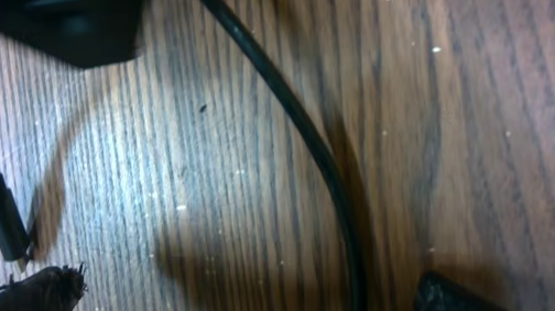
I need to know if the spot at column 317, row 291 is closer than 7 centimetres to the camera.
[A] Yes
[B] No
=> B
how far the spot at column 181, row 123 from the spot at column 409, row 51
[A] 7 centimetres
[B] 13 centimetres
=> A
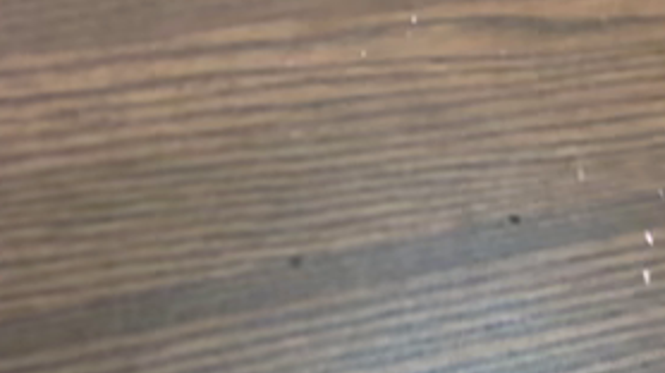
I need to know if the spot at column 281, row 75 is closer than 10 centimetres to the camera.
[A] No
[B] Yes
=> A
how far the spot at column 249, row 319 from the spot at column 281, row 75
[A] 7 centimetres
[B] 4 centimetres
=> A
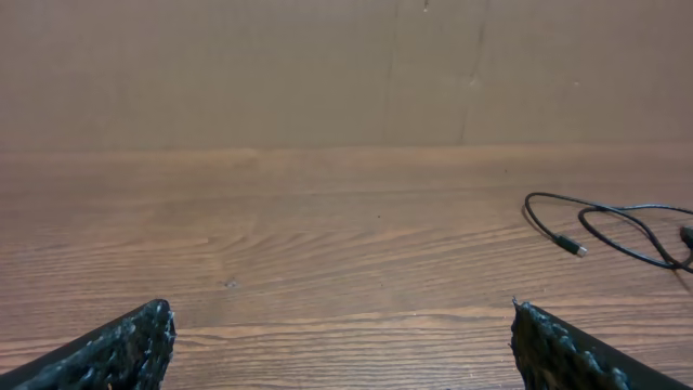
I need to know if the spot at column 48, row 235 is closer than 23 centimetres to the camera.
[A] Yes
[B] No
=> B
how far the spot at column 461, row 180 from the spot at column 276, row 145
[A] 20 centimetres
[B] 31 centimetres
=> B
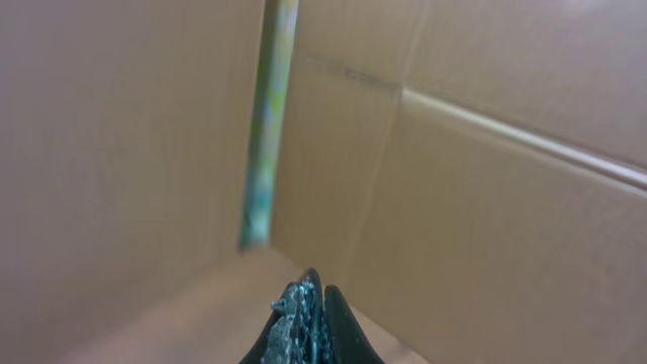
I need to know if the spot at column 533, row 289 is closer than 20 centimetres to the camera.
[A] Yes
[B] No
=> B
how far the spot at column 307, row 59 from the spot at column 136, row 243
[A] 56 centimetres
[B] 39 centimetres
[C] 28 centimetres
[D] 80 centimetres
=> B
